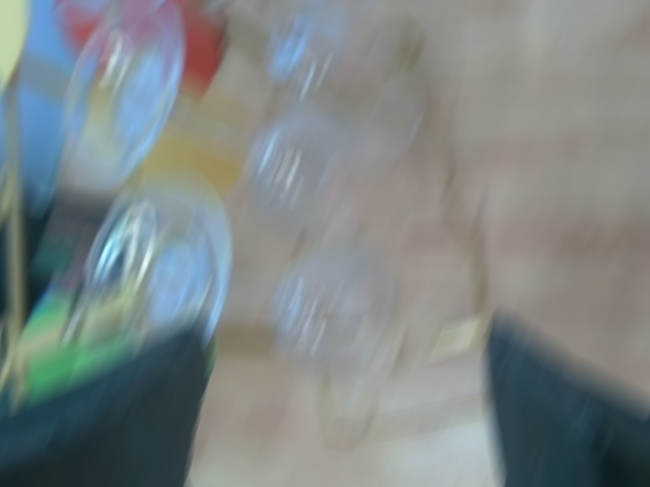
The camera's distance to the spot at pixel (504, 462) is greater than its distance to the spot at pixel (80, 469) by 1.3 inches.
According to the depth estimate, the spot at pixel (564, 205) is 18.1 inches from the camera.
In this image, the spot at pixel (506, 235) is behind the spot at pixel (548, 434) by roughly 15.4 inches.
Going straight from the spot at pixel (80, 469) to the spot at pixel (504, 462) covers 3.2 inches.
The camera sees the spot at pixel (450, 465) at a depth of 18.4 inches.
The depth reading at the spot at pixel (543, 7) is 19.8 inches.
